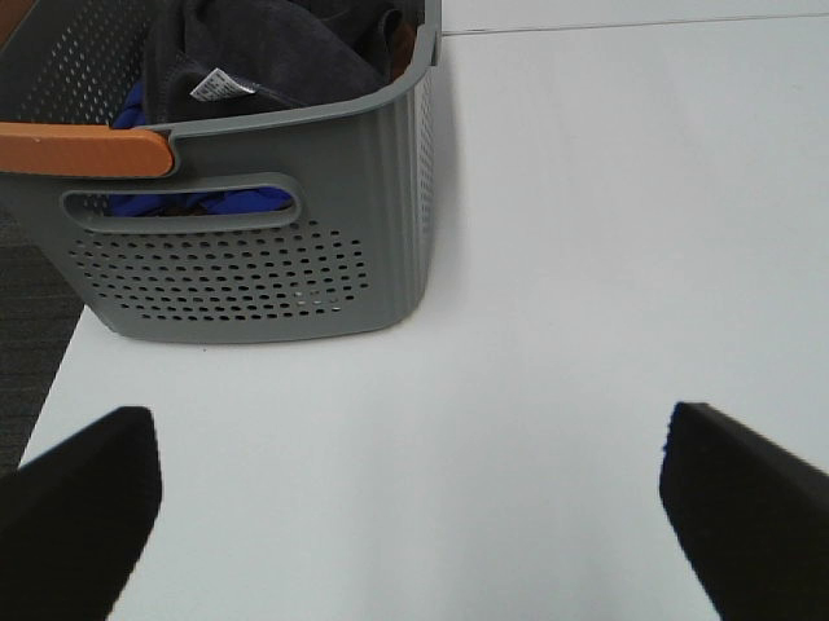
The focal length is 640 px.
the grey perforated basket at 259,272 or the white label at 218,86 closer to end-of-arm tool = The grey perforated basket.
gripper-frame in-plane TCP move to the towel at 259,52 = 10.9 cm left, then 6.3 cm up.
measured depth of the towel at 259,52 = 48.4 cm.
